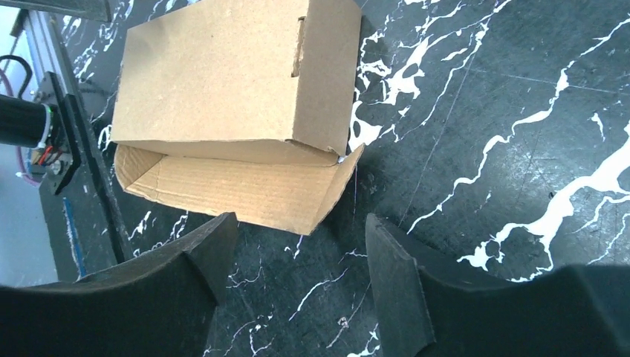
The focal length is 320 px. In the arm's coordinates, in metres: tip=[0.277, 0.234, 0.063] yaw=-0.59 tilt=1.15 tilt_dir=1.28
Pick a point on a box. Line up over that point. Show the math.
Box: at (232, 108)
Going straight down, the gripper lands at: (321, 222)
Gap right in the image ~ -0.038 m
Gap up in the image ~ 0.061 m
Image right, in the arm's axes = (cos(yaw), sin(yaw)) = (cos(-0.59), sin(-0.59)) = (0.831, -0.556)
Image up, in the arm's axes = (-sin(yaw), cos(yaw)) = (0.556, 0.831)
Move = gap right * image right + gap up * image up = -0.038 * (0.831, -0.556) + 0.061 * (0.556, 0.831) = (0.002, 0.072) m
New position = tip + move = (0.277, 0.234) + (0.002, 0.072) = (0.279, 0.306) m
Length of the move = sqrt(0.002**2 + 0.072**2) = 0.072 m
Lined up already (within 0.02 m)? 0.072 >= 0.02, so no
